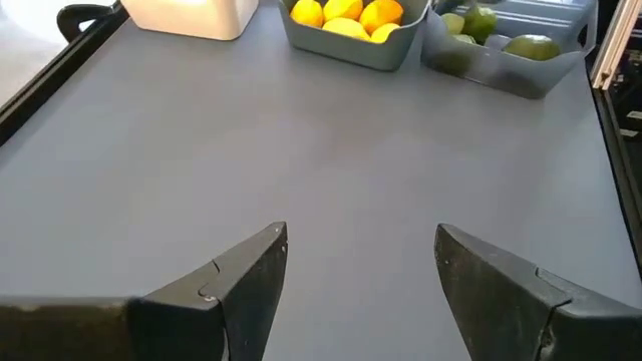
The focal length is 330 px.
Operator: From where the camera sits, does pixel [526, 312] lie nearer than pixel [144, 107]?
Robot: Yes
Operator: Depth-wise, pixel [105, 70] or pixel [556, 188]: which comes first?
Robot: Pixel [556, 188]
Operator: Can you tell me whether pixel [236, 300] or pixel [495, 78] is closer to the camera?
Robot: Pixel [236, 300]
